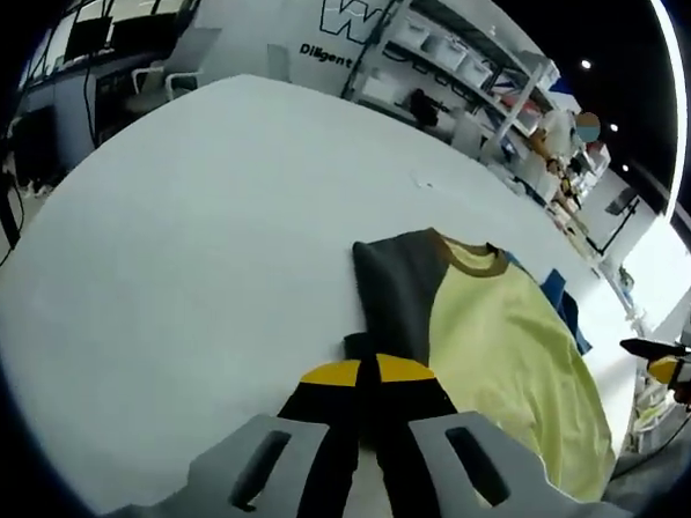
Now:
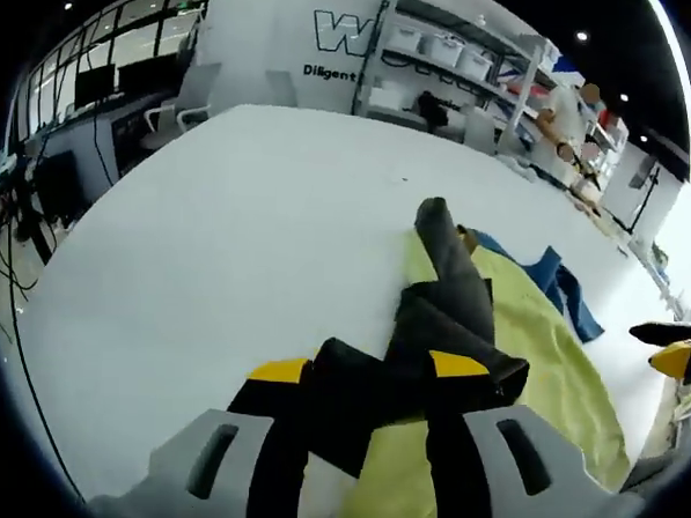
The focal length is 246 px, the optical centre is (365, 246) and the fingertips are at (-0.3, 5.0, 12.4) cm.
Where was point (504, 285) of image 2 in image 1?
[529, 303]
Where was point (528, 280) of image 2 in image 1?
[546, 300]
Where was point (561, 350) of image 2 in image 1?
[572, 364]
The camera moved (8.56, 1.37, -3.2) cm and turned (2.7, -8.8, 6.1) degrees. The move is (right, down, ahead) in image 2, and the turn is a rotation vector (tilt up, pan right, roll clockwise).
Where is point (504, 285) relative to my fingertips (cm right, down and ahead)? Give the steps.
In image 1: (529, 303)
Lens distortion: too large to triangulate
Depth by eye ≈ 23.8 cm
Right of the camera ≈ 15.3 cm
Down from the camera ≈ 4.2 cm
Offset = (right, down, depth) − fingertips = (15.3, 4.2, 23.8) − (-0.3, 5.0, 12.4) = (15.6, -0.8, 11.4) cm
If I closed now, would that point be between the fingertips? no
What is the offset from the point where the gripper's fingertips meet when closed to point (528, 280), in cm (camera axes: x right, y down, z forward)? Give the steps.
In image 1: (546, 300)
Lens distortion: too large to triangulate
Depth by eye ≈ 24.2 cm
Right of the camera ≈ 19.3 cm
Down from the camera ≈ 4.0 cm
Offset = (right, down, depth) − fingertips = (19.3, 4.0, 24.2) − (-0.3, 5.0, 12.4) = (19.6, -1.0, 11.8) cm
If I closed now, would that point be between the fingertips? no
